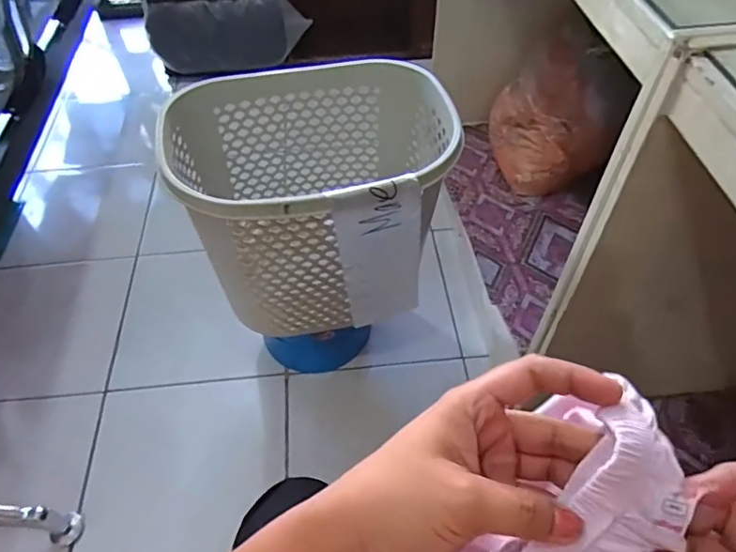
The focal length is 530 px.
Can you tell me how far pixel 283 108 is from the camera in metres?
0.930

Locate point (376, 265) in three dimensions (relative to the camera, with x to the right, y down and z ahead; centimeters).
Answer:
(1.5, -1.8, 88.7)

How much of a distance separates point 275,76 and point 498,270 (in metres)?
0.678

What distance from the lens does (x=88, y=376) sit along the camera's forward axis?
1.156 metres

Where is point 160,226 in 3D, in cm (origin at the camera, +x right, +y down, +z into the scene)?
(-57.5, -13.6, 145.4)

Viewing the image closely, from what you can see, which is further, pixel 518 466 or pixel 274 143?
pixel 274 143

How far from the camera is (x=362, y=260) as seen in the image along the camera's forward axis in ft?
2.837

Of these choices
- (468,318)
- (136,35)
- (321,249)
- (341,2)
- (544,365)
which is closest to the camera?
(544,365)

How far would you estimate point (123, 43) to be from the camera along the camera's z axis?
7.217 feet

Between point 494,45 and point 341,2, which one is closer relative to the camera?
point 494,45

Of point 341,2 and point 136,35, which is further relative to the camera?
point 136,35

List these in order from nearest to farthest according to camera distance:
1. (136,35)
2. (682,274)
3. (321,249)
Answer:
(682,274)
(321,249)
(136,35)

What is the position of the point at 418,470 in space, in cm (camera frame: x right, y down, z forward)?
(2.2, 8.6, 23.4)

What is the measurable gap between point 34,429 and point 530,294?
109.5cm

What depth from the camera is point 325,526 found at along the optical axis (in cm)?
24.1

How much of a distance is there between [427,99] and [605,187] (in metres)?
0.362

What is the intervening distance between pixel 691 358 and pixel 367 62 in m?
0.761

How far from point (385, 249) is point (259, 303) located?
9.73 inches

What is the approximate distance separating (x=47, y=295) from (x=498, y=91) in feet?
4.104

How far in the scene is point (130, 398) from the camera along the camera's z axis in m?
1.149

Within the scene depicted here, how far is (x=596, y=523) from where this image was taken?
0.236 metres

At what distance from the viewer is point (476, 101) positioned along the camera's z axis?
147.6 centimetres

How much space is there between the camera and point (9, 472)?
39.74 inches
